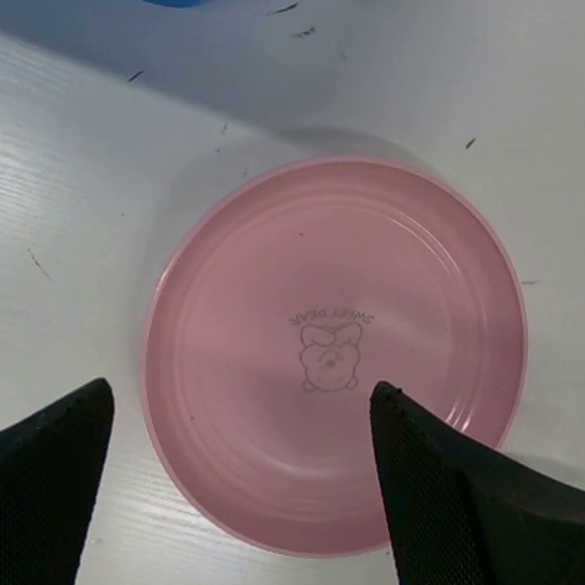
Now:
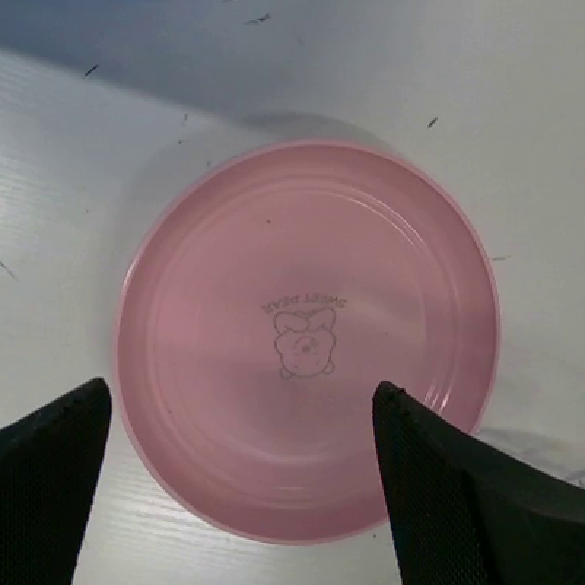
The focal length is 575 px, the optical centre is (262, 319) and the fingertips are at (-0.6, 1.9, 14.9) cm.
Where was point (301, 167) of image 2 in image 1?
[337, 182]
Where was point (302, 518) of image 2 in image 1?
[315, 531]
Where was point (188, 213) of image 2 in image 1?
[223, 223]
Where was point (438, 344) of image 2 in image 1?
[463, 365]
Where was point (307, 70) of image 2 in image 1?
[348, 86]
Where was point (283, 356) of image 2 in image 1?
[308, 369]
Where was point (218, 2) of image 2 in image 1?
[264, 14]
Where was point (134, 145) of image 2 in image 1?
[173, 151]
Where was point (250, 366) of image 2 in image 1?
[274, 377]
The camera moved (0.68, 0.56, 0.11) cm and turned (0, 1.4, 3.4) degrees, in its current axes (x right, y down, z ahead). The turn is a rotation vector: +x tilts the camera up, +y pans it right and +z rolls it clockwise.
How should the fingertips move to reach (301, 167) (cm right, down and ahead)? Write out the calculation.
In image 1: (337, 182)
Lens distortion: small
With the camera's turn undone = (337, 182) rotated by (0, -1.4, -3.4) degrees = (315, 179)
Shift in x = 315 - 301 = 14 px
Pixels from centre = 315 - 262 = 53 px
Depth = (focal length · move right - pixels from centre · move ahead) / shift = (575 · 0.68 - 53 · 0.11) / 14 = (391 - 5.83) / 14 = 385.17 / 14 = 27.5 cm
Right of the camera = (x - centre x) · depth / focal length = (301 - 262) · 27.5 / 575 = 1.9 cm
Down from the camera = (y - centre y) · depth / focal length = (167 - 319) · 27.5 / 575 = -7.3 cm
Offset = (right, down, depth) - fingertips = (1.9, -7.3, 27.5) - (-0.6, 1.9, 14.9) = (2.5, -9.2, 12.6) cm
Is that point where the fingertips would close? no
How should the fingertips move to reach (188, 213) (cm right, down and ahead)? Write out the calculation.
In image 1: (223, 223)
Lens distortion: small
With the camera's turn undone = (223, 223) rotated by (0, -1.4, -3.4) degrees = (203, 226)
Shift in x = 203 - 188 = 15 px
Pixels from centre = 203 - 262 = -59 px
Depth = (focal length · move right - pixels from centre · move ahead) / shift = (575 · 0.68 - (-59) · 0.11) / 15 = (391 - (-6.49)) / 15 = 397.49 / 15 = 26.5 cm
Right of the camera = (x - centre x) · depth / focal length = (188 - 262) · 26.5 / 575 = -3.4 cm
Down from the camera = (y - centre y) · depth / focal length = (213 - 319) · 26.5 / 575 = -4.9 cm
Offset = (right, down, depth) - fingertips = (-3.4, -4.9, 26.5) - (-0.6, 1.9, 14.9) = (-2.8, -6.8, 11.6) cm
Is that point where the fingertips would close? no
